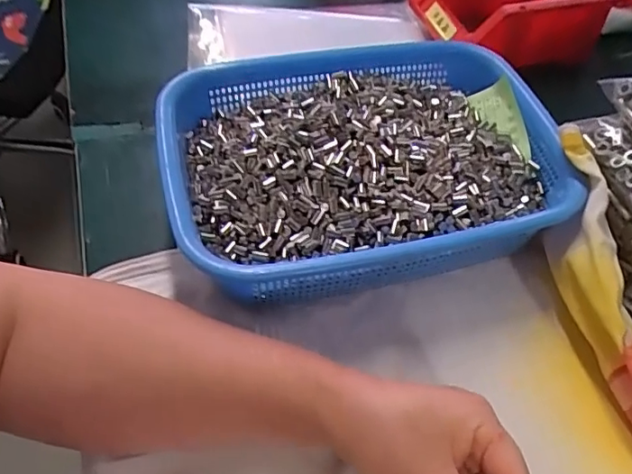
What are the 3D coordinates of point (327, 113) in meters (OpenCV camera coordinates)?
(0.009, -0.093, 0.422)

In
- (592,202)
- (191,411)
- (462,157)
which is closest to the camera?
(191,411)

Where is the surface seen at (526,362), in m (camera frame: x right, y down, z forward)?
(0.145, 0.086, 0.376)

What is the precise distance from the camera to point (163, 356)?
0.306 meters

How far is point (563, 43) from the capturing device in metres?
0.554

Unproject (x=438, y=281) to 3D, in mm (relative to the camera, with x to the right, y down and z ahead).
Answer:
(90, 33, 406)

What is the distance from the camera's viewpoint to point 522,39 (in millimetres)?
530

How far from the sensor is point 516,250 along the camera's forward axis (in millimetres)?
417

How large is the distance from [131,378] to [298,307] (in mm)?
124

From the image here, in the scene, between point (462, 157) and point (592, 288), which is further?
point (462, 157)

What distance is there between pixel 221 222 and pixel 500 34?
1.068 feet

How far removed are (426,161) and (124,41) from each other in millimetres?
362

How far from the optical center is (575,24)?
1.748ft

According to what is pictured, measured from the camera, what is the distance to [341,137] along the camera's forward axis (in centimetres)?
40.5

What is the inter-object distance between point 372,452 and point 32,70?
106.1 cm

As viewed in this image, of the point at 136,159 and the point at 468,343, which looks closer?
the point at 468,343

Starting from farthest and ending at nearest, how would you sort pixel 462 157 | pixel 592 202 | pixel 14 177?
pixel 14 177 → pixel 462 157 → pixel 592 202

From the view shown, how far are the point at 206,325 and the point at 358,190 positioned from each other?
0.457 ft

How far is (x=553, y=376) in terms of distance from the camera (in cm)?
37.1

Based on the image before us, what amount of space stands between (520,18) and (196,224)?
35.1 cm

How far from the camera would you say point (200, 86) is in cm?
44.7

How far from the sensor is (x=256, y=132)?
16.76 inches

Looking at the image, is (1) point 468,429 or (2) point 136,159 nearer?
(1) point 468,429
